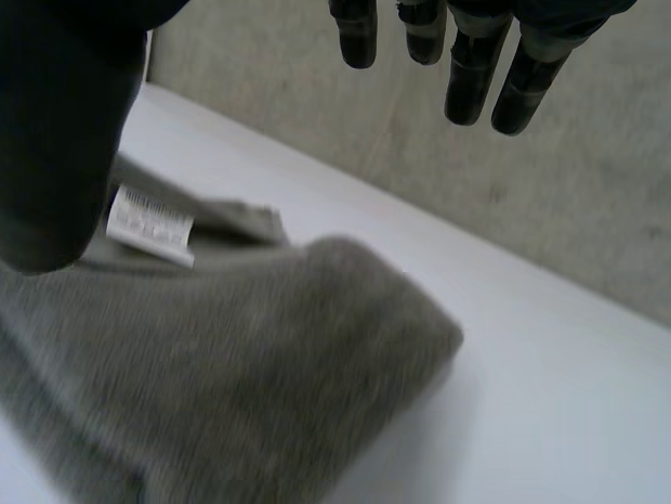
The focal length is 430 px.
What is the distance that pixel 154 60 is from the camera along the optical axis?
0.933m

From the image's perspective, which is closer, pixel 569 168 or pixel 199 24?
pixel 569 168

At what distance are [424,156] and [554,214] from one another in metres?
0.208

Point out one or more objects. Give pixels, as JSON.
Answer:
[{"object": "towel", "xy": [258, 362]}, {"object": "label", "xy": [150, 222]}]

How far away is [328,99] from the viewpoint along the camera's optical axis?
2.433 feet

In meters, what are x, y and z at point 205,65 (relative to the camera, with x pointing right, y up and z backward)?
(-0.268, 0.382, -0.866)

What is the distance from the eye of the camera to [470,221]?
664 mm

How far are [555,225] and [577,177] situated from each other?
72 millimetres

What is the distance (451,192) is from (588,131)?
0.646 ft

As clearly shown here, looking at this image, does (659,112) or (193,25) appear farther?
(193,25)

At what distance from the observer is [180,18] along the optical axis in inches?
34.34

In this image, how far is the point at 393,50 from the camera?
669mm

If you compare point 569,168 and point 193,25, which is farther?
point 193,25

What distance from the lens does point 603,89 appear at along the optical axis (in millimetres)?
546

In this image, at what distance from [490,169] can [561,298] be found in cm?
20.9

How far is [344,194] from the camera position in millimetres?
642

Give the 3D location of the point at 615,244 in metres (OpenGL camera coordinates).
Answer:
(0.376, 0.010, -0.574)

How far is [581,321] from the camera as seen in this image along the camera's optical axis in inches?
20.07
